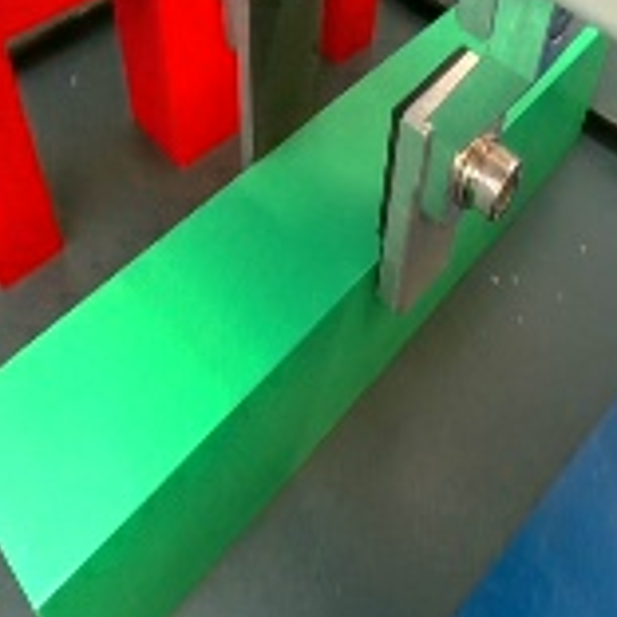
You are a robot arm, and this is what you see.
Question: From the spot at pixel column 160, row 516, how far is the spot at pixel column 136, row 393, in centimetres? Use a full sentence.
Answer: The distance of the spot at pixel column 160, row 516 from the spot at pixel column 136, row 393 is about 2.0 centimetres.

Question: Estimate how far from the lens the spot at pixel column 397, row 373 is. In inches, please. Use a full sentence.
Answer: In this image, the depth of the spot at pixel column 397, row 373 is roughly 6.5 inches.

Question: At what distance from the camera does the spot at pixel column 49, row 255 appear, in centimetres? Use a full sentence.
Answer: In camera coordinates, the spot at pixel column 49, row 255 has a depth of 18.4 centimetres.

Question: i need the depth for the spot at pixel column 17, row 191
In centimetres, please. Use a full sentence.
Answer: Measured from the camera, the spot at pixel column 17, row 191 is 16.8 centimetres away.

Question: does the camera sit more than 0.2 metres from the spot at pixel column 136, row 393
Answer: No

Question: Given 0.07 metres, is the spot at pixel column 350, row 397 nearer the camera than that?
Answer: No

